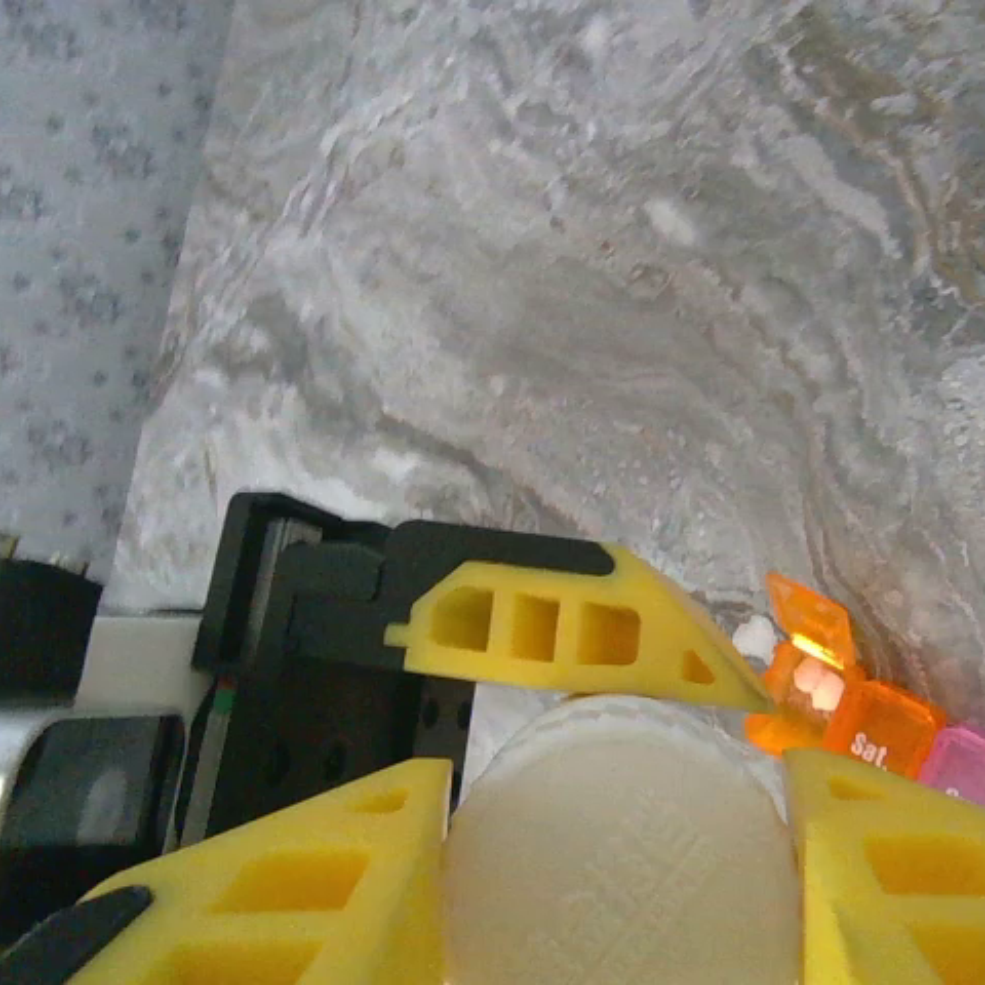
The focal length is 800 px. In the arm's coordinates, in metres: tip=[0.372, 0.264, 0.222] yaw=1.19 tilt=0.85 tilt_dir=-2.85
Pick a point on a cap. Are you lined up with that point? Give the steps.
Cap: pixel (622, 873)
Spot straight below the gripper: (613, 796)
Error right in the image ≈ 0.011 m
Error up in the image ≈ -0.003 m
Image right, in the arm's axes = (cos(yaw), sin(yaw)) = (cos(1.19), sin(1.19)) = (0.372, 0.928)
Image up, in the arm's axes = (-sin(yaw), cos(yaw)) = (-0.928, 0.372)
Move = error right × image right + error up × image up = 0.011 × (0.372, 0.928) + (-0.003) × (-0.928, 0.372) = (0.007, 0.009) m
New position = tip + move = (0.372, 0.264) + (0.007, 0.009) = (0.379, 0.273) m
Length of the move = √(0.007² + 0.009²) = 0.011 m
Lined up (within 0.02 m)? 0.011 < 0.02, so yes
